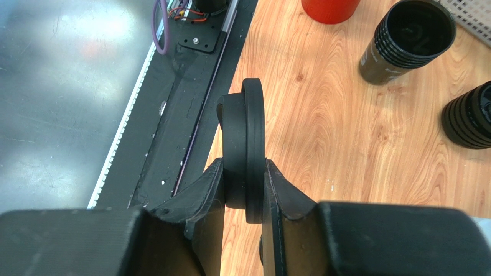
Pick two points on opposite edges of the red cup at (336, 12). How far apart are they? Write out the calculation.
True size ≈ 8.6 cm
Opposite edges: (305, 12), (354, 12)
Size in pixels = 354 − 305 = 49 px
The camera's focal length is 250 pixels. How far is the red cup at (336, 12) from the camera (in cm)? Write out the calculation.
Distance = focal length × true size ÷ size in pixels = 250 × 8.6 ÷ 49 = 43.9 cm
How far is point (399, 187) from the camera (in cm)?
40.0
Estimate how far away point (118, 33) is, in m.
0.473
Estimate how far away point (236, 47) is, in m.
0.469
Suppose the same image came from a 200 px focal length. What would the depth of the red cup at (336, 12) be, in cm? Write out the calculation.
Distance = focal length × true size ÷ size in pixels = 200 × 8.6 ÷ 49 = 35.1 cm
